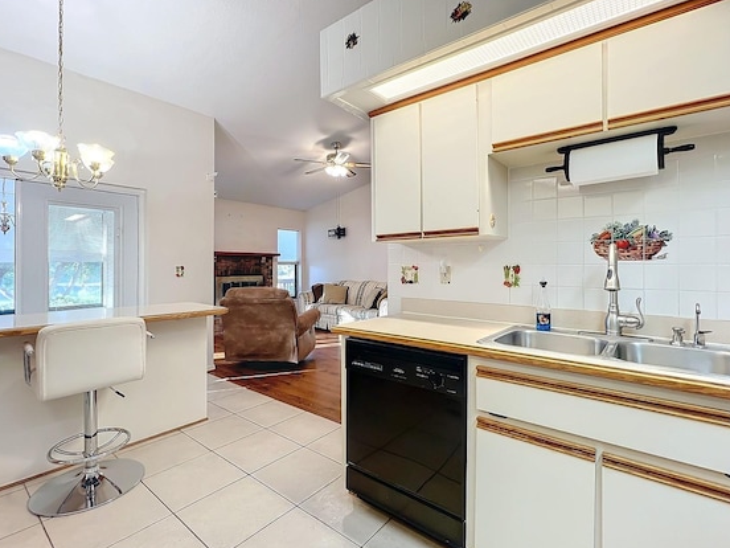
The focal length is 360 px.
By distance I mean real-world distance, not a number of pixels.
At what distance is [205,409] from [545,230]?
282cm

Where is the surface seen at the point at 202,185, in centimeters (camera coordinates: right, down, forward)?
(-186, -101, 404)

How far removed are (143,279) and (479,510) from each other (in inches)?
141

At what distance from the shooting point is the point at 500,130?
5.56 ft

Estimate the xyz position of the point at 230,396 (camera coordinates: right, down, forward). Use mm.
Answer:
(-1292, 1170, 3445)

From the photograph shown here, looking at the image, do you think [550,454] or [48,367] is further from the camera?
[48,367]

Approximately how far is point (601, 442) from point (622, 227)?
1.02 metres

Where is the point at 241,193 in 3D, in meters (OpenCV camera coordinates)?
(-2.38, -1.55, 6.79)

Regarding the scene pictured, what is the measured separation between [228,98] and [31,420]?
3.21 meters

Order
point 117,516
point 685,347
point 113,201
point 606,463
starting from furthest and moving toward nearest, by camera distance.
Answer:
point 113,201 → point 117,516 → point 685,347 → point 606,463

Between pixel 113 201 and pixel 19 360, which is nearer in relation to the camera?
pixel 19 360

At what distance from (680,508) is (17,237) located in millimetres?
4408

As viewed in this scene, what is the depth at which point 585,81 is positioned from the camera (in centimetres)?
146

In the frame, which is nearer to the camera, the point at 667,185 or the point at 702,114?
the point at 702,114

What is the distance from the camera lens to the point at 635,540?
3.70ft

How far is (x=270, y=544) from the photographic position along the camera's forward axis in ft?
5.32

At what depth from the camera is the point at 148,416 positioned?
260 cm

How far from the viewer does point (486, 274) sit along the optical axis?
2094 millimetres

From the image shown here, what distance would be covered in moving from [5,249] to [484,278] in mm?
3893

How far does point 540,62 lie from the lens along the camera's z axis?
1.57 meters

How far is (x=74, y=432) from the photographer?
2.29m

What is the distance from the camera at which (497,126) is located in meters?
1.70

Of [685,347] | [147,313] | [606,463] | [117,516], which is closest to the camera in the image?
[606,463]
